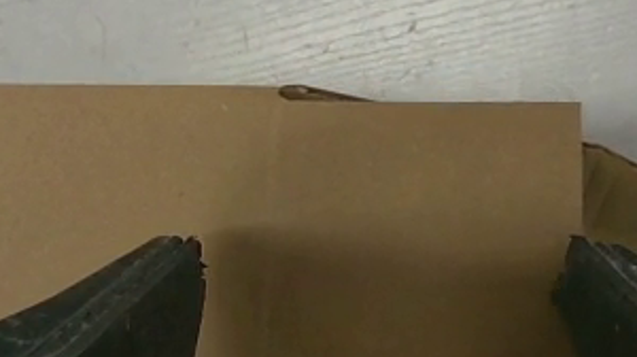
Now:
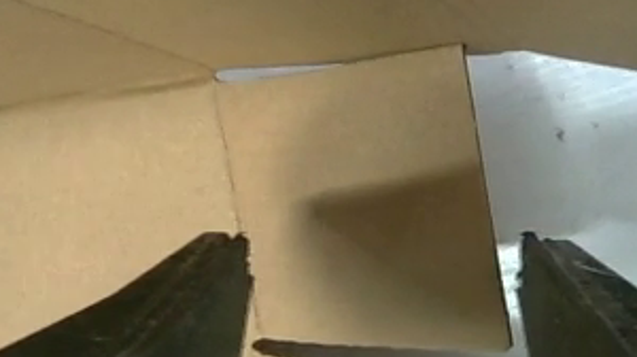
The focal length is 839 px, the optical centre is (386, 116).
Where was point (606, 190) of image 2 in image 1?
out of view
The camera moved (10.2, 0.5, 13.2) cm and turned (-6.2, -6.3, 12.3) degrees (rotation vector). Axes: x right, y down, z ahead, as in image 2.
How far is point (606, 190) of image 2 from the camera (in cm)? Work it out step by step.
Match in image 1: out of view, so can't triangulate
Depth by eye ≈ 16.3 cm
